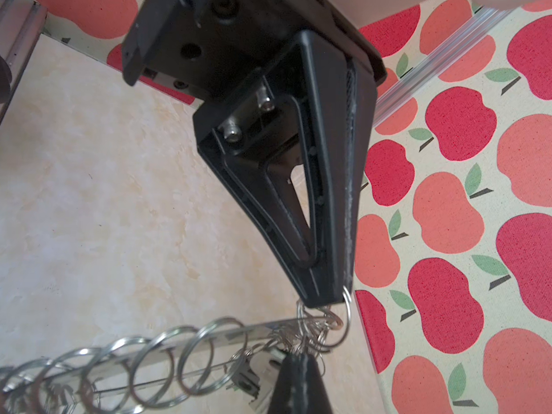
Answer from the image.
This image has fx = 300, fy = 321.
[request] How far is pixel 543,250 from me, looking through this camera?
[reply] Roughly 519 millimeters.
[request] Quick sanity check: pixel 242,105 more than 200 millimeters out from the camera?
[reply] no
[request] Now determine: pixel 362,282 or pixel 113,154, which is farther from the camera?
[reply] Pixel 362,282 is farther.
